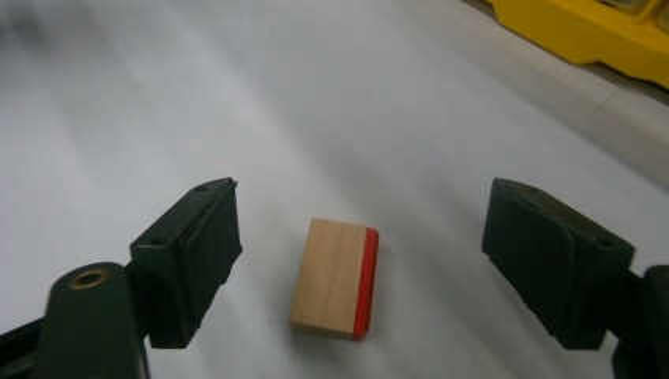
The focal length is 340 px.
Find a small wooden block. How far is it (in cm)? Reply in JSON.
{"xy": [330, 311], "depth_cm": 10.3}
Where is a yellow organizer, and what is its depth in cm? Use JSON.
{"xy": [589, 30], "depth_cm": 16.4}
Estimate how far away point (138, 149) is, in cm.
15.5
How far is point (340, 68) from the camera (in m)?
0.18
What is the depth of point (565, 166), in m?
0.15
